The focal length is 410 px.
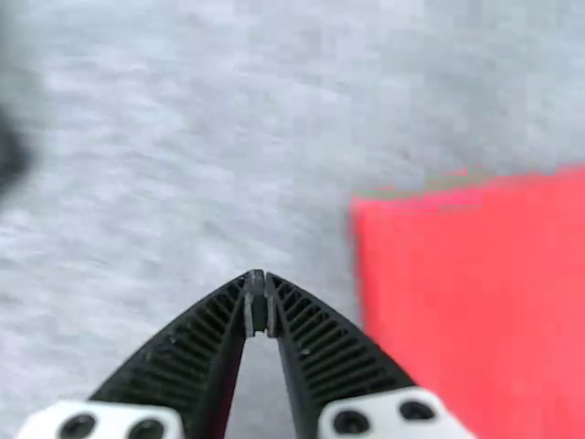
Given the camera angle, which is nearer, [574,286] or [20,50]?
[20,50]

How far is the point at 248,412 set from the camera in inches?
6.99

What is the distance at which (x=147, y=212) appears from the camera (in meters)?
0.160

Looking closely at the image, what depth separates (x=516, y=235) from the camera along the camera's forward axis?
7.27 inches

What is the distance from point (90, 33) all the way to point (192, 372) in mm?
127

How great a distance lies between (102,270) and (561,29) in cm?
21.1

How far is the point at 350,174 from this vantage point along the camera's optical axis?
0.172 meters

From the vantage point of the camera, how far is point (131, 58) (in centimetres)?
15.4

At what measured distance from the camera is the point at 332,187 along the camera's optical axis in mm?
171

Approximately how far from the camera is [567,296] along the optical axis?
0.193 m

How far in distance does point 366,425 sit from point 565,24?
7.32 inches

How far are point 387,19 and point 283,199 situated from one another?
0.271 feet

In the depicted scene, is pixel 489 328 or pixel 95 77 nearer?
pixel 95 77

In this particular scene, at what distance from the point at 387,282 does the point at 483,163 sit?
0.215ft

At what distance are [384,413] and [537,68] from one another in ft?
0.550

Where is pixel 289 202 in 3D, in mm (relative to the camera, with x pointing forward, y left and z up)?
(169, -3, 5)

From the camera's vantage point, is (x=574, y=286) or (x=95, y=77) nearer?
(x=95, y=77)

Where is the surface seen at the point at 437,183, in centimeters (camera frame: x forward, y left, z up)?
(17.8, -6.6, 1.3)

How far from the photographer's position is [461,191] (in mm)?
179

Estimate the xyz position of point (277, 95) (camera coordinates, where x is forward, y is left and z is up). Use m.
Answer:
(0.163, 0.002, 0.047)

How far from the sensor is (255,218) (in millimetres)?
167
